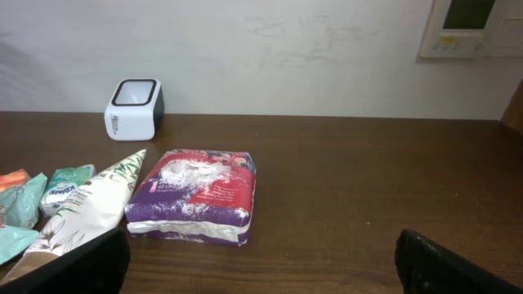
> To close up the space between the gripper and the white Pantene sachet, which way should the gripper move sideways?
Left
> Would a 50 centimetres advance of the gripper push its fingertips past the spot where they're even with the green packet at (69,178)?
Yes
> What 3D move in camera directions (left/right, up/down, forward/back) takes the green packet at (69,178) to the position of the white Pantene sachet at (90,213)?
Right by 6.9 centimetres, down by 3.1 centimetres, back by 6.4 centimetres
